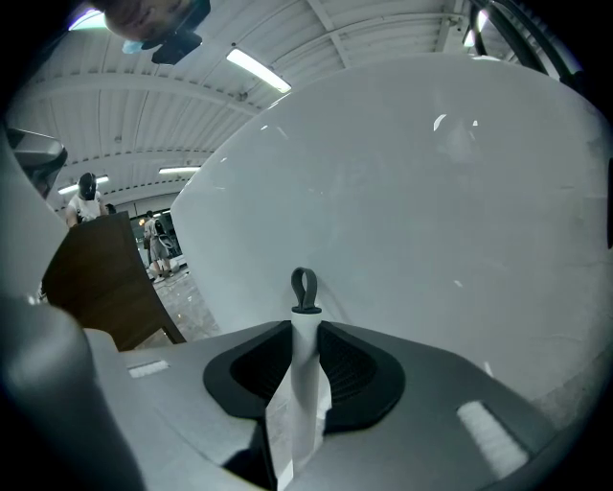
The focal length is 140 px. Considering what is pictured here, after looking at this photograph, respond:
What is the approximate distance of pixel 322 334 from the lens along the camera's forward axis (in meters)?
0.094

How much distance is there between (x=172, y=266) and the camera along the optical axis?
9.898 ft

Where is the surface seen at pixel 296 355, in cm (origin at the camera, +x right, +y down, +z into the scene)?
(-0.8, 7.9, 9.4)

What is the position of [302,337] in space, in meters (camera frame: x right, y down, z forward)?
(-0.003, 0.063, 0.094)

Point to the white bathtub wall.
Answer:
(420, 192)

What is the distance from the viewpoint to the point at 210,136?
93.89 inches

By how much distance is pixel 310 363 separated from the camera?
0.307ft

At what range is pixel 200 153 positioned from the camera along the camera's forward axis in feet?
9.040

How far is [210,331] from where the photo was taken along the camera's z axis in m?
0.684

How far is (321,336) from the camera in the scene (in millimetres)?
94

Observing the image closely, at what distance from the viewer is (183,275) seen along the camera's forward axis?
234.3cm
